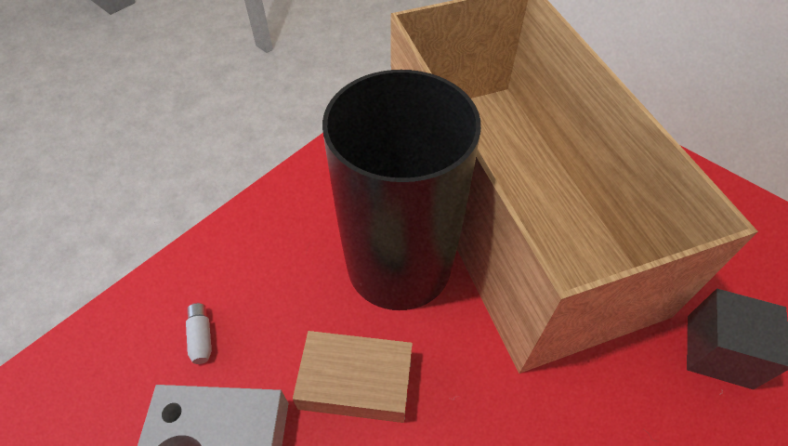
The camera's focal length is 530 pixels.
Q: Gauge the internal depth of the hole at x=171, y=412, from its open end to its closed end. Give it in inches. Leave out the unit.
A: 0.9
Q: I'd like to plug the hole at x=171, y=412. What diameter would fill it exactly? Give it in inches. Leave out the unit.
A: 0.5
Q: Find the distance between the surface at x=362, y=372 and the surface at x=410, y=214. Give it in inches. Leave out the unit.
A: 5.1
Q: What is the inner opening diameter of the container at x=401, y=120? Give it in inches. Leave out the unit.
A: 3.6
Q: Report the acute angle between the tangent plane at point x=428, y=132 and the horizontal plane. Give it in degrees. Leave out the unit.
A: 90
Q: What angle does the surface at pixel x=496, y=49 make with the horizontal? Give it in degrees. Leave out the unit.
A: 90
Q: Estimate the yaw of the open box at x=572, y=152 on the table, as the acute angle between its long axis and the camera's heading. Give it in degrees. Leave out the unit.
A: 20
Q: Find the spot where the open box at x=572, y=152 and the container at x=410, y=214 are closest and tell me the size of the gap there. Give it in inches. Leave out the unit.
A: 0.2
